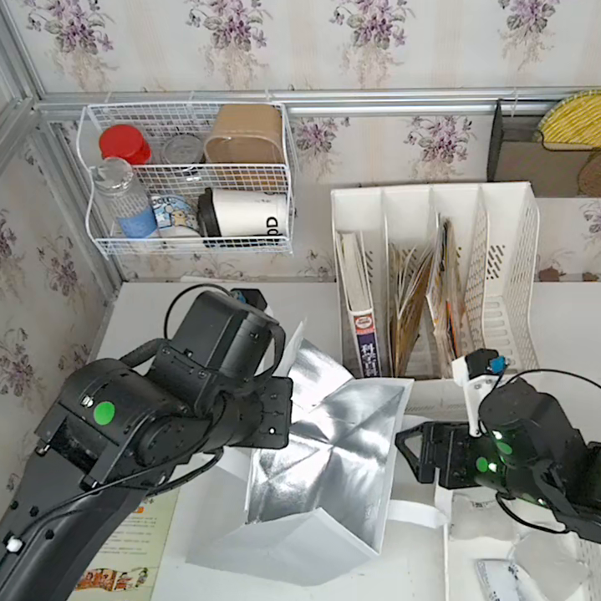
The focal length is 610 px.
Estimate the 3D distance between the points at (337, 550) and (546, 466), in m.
0.255
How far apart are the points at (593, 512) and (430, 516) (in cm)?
24.0
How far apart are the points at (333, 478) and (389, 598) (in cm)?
19.1
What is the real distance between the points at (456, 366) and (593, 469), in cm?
19.1
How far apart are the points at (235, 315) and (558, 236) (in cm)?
90.2
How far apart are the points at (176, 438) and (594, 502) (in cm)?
33.5
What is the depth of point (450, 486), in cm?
62.9
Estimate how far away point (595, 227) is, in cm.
119.4
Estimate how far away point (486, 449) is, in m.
0.620
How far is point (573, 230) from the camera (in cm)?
119.2
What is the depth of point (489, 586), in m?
0.813
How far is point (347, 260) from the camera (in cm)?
91.7
